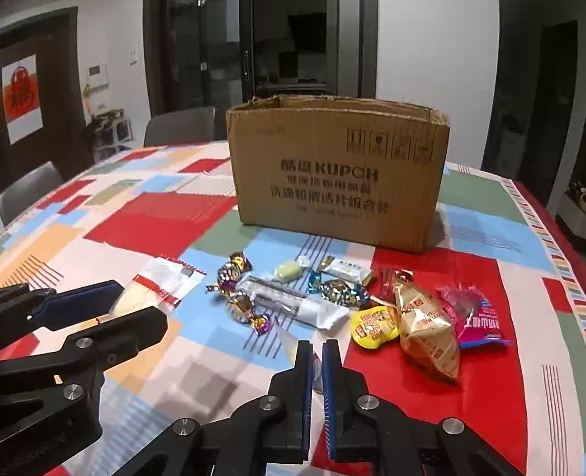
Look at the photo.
In the real scene, point (x=420, y=205) and point (x=274, y=239) are separated by 17.0 cm, point to point.
Depth-wise, point (x=420, y=205) exceeds point (x=176, y=379) by 7.6 cm.
Measured point to point, point (x=330, y=133) and point (x=539, y=233) are 38.6 cm apart.
In this image, the depth of point (x=274, y=239) is roughly 33.1 cm.
From where the picture was taken, point (x=525, y=182) is about 236.5 cm away.
